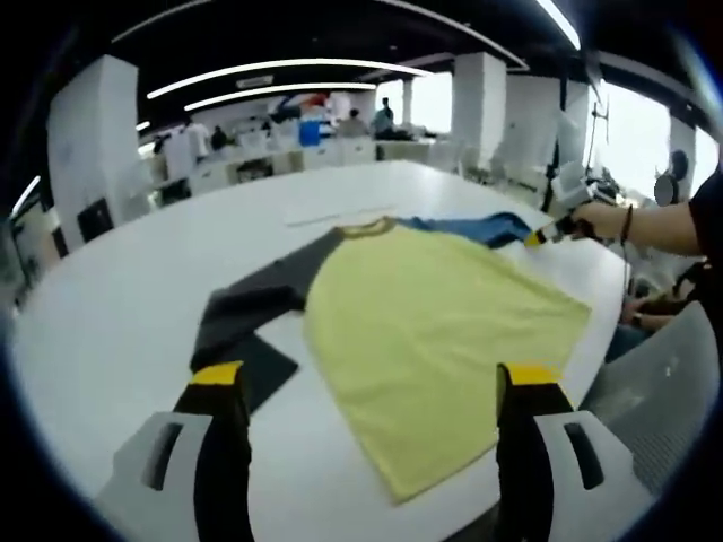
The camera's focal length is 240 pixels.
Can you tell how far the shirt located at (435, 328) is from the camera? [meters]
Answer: 0.263 meters
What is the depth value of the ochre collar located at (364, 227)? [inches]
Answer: 18.8 inches
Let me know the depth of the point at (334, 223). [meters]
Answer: 0.514 meters
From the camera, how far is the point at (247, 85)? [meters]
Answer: 4.291 meters
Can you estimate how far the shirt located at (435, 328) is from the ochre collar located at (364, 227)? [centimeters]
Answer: 27.3 centimeters
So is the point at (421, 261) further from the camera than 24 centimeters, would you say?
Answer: yes
